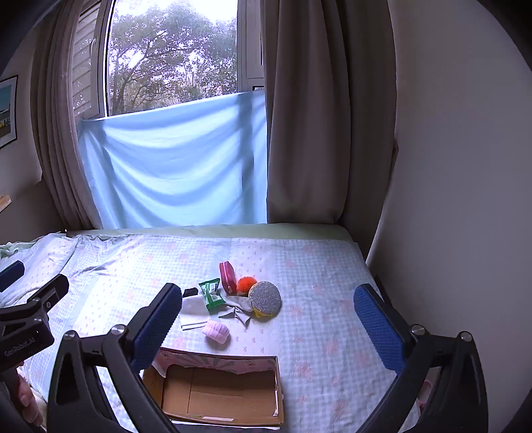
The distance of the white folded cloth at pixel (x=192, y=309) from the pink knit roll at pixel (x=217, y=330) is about 13.0 cm.
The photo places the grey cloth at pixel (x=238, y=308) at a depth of 60.5 cm.
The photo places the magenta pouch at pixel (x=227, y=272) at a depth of 65.2 cm.
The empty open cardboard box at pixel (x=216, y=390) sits 38.1 cm from the camera.
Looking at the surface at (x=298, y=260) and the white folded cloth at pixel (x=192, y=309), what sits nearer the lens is the white folded cloth at pixel (x=192, y=309).
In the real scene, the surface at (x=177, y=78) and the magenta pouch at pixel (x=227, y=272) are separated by 99.0 cm, point to point.
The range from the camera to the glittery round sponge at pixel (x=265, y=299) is 59.2 cm.
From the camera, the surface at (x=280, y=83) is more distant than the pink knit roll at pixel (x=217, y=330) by 13.9 cm.
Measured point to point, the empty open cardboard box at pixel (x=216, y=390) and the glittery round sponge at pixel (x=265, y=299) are 31.0 cm apart.
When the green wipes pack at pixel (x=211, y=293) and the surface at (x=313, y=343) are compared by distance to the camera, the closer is the surface at (x=313, y=343).
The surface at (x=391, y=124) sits 66.5 cm from the camera.
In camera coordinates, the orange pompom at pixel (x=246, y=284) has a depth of 62.4 cm.
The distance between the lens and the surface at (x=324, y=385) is 38.6 cm.
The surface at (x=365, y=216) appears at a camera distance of 91.9 cm.
